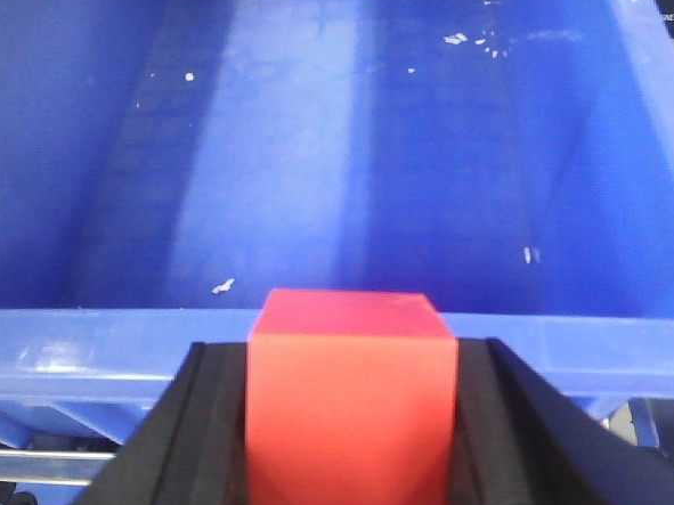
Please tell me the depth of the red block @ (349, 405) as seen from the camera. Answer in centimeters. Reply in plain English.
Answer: The camera is separated from the red block @ (349, 405) by 9.1 centimetres.
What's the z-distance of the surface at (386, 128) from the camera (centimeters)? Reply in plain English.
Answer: The camera's distance to the surface at (386, 128) comes out to 43.9 centimetres.
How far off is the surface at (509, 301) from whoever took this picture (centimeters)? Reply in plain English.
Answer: From the viewpoint of this photo, the surface at (509, 301) is 35.2 centimetres away.
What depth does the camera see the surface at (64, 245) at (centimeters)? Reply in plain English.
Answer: From the viewpoint of this photo, the surface at (64, 245) is 39.1 centimetres away.
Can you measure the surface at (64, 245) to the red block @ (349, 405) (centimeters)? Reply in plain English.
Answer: The estimated distance from the red block @ (349, 405) to the surface at (64, 245) is 35.5 centimetres.
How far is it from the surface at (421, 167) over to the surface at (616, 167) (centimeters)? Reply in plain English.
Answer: distance from the surface at (421, 167) to the surface at (616, 167) is roughly 18.9 centimetres
